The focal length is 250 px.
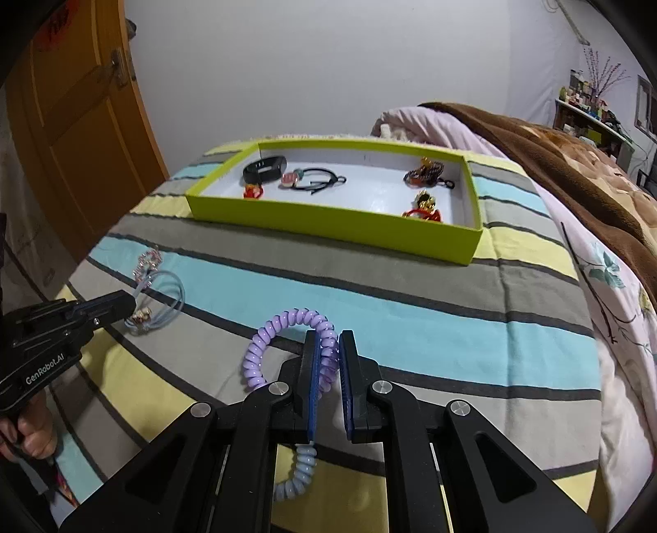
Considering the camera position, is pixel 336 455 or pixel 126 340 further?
pixel 126 340

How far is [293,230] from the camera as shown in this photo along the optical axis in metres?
0.210

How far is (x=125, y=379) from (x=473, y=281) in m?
0.265

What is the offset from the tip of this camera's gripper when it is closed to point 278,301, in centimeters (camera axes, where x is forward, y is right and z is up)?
(3.8, -3.3, 1.9)

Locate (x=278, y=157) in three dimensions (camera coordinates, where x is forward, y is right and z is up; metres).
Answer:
(0.298, -0.062, 0.153)

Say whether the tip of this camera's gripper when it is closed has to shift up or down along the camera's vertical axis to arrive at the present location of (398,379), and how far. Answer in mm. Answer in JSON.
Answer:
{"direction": "down", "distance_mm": 20}

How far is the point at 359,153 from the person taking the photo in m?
0.284

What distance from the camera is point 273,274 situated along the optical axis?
0.602 feet

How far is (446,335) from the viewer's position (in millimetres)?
136

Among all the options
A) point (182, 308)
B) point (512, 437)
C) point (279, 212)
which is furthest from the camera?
point (279, 212)

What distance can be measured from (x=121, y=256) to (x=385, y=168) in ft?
1.114

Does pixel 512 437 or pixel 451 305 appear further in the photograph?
pixel 451 305

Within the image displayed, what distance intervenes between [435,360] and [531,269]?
0.387 feet

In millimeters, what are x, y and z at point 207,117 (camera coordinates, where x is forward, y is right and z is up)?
(970, -589, 784)

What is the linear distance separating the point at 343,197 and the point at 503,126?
552mm

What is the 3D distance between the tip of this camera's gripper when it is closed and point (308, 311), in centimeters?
2.3

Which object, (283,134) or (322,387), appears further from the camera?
(283,134)

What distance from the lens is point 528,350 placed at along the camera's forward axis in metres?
0.116

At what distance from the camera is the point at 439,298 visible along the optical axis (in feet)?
0.506

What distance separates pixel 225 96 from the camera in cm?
91.3

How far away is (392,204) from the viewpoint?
22.7 cm

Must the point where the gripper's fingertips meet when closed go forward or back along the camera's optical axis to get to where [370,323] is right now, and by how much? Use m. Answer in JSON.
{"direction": "forward", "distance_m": 0.020}

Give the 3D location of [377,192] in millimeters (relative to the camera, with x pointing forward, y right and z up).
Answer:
(246, 52, 86)

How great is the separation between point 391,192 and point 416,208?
1.94 inches

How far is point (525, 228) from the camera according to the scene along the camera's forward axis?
0.185m

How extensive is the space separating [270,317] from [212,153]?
0.420 m

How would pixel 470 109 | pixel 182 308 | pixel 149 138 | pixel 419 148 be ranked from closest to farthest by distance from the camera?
pixel 182 308, pixel 419 148, pixel 470 109, pixel 149 138
